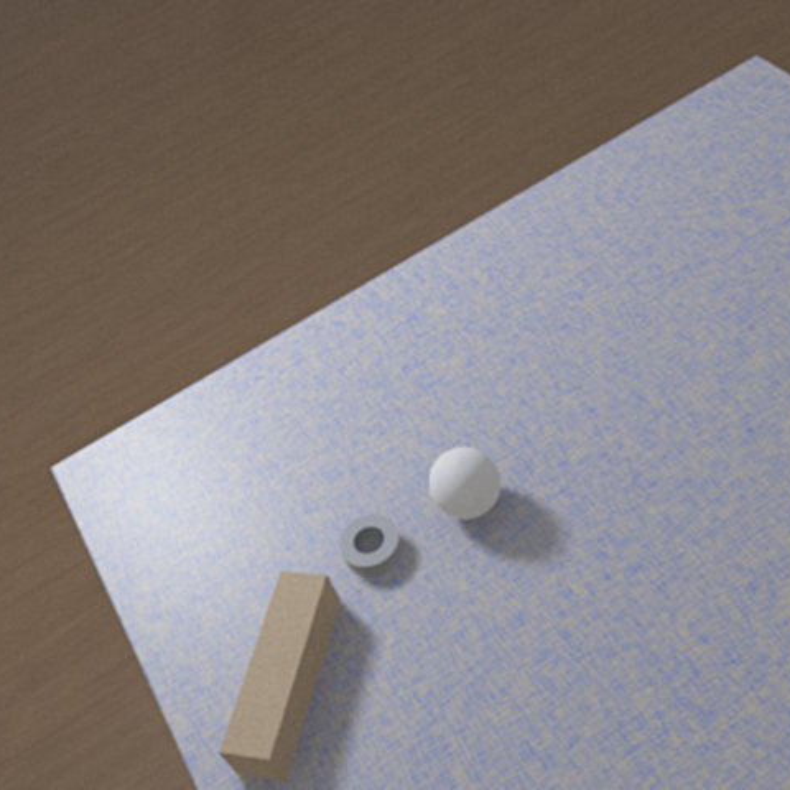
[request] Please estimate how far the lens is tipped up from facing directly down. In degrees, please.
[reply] 43
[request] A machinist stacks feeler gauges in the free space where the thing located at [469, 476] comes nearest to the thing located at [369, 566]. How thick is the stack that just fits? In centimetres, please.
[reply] 4
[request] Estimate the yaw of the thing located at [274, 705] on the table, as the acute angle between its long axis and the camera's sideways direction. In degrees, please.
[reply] 76
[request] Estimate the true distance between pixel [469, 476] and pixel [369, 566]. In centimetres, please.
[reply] 13
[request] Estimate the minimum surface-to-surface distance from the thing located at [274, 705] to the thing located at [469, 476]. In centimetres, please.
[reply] 13
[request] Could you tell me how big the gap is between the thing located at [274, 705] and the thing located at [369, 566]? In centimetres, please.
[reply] 3
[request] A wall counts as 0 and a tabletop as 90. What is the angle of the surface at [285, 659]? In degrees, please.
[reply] 90
